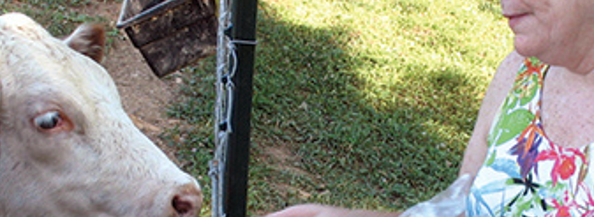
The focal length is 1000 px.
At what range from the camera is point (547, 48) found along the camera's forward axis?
7.37ft

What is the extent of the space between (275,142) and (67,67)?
315cm

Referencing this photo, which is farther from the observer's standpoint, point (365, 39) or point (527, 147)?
point (365, 39)

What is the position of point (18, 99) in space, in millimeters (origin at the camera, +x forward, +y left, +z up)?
(3120, 864, 28)

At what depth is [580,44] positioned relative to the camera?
2247 millimetres

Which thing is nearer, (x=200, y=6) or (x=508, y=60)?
(x=508, y=60)

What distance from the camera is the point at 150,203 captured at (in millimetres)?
3146

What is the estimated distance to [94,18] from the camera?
7233mm

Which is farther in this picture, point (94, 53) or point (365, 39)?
point (365, 39)

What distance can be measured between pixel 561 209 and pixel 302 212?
66 cm

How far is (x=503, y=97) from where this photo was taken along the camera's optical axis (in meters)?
2.58

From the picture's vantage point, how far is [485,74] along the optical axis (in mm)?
7914

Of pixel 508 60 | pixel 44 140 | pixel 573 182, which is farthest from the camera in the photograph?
pixel 44 140

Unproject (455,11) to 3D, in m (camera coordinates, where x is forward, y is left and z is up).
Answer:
(9.43, -1.50, 0.92)

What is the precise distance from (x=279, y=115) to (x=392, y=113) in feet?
2.79

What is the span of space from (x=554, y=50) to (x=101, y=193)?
61.6 inches

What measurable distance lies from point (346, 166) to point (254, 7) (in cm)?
334

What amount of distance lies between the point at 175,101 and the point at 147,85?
0.28 metres

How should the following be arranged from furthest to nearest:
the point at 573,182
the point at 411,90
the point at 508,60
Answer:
the point at 411,90
the point at 508,60
the point at 573,182

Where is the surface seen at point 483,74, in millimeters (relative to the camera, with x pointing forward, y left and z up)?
(7898, -1476, 265)

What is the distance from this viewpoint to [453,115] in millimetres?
7090

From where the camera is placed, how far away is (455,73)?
306 inches

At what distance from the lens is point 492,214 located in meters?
2.33
